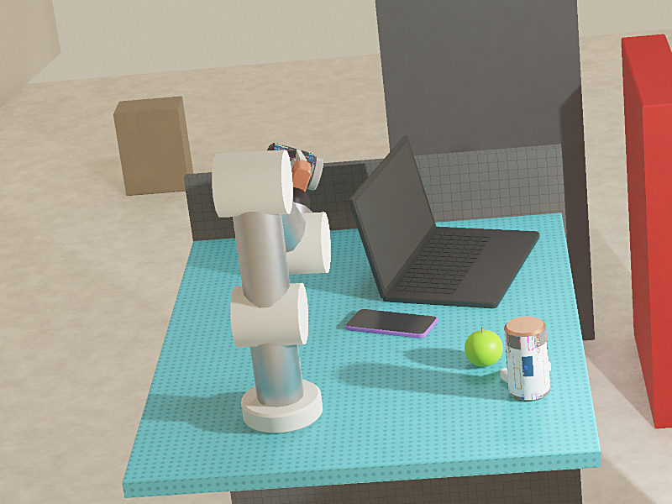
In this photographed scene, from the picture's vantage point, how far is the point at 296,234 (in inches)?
112.83

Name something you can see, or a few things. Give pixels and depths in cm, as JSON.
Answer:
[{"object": "laptop", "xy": [427, 249], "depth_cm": 346.8}, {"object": "can", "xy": [527, 359], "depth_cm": 288.2}]

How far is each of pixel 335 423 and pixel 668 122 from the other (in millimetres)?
1704

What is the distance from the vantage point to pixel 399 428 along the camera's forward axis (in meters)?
2.881

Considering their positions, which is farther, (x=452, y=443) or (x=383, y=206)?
(x=383, y=206)

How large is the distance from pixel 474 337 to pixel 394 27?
1.914 m

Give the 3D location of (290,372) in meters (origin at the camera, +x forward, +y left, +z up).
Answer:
(2.898, 0.072, -0.190)

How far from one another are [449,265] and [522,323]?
1.668ft

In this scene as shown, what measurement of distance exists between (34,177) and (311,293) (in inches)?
141.54

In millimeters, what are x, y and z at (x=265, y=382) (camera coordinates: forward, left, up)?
(2901, 111, -206)

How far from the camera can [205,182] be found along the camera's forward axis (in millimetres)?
3666

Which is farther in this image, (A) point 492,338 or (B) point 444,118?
(B) point 444,118

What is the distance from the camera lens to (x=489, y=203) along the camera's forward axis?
143.92 inches

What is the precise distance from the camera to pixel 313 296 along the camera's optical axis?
11.026ft

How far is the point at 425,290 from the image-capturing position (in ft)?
10.838

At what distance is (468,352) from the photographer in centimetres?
302.2

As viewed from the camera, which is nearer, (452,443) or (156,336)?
(452,443)

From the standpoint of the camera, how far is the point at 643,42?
473.3 centimetres
